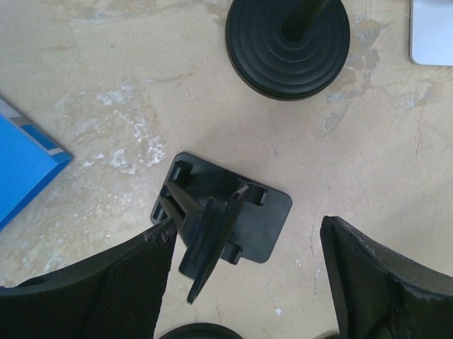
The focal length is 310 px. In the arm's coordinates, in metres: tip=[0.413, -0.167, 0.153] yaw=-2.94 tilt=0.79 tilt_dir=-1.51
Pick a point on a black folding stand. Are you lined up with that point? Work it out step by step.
Black folding stand: at (227, 211)
Where the gripper would land if lowered straight down: (241, 192)
Error right in the picture ≈ -0.013 m
Error up in the picture ≈ 0.002 m
Picture right, in the arm's axes = (cos(yaw), sin(yaw)) = (cos(-2.94), sin(-2.94)) = (-0.980, -0.200)
Picture up, in the arm's axes = (-sin(yaw), cos(yaw)) = (0.200, -0.980)
Move = error right × picture right + error up × picture up = -0.013 × (-0.980, -0.200) + 0.002 × (0.200, -0.980) = (0.013, 0.001) m
Target = tip + move = (0.413, -0.167) + (0.013, 0.001) = (0.426, -0.166) m
Length of the move = √(0.013² + 0.001²) = 0.013 m
Lined up (within 0.02 m)? 0.013 < 0.02, so yes
